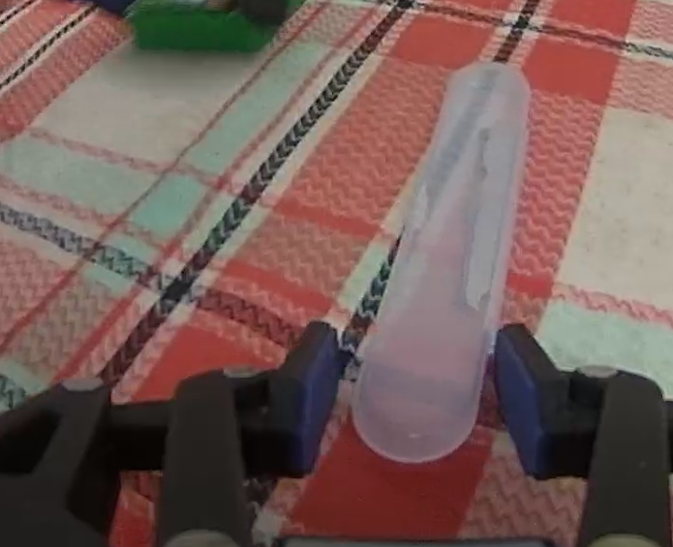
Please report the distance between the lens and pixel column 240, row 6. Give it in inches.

Approximately 9.1 inches.

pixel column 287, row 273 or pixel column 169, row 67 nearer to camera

Pixel column 287, row 273.

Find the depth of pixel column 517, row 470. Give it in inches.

Approximately 5.8 inches.

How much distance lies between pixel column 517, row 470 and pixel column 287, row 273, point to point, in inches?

Approximately 3.1 inches.

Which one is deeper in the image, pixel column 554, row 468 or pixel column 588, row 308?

Pixel column 588, row 308.

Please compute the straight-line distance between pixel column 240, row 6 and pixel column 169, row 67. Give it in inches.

Approximately 2.2 inches.

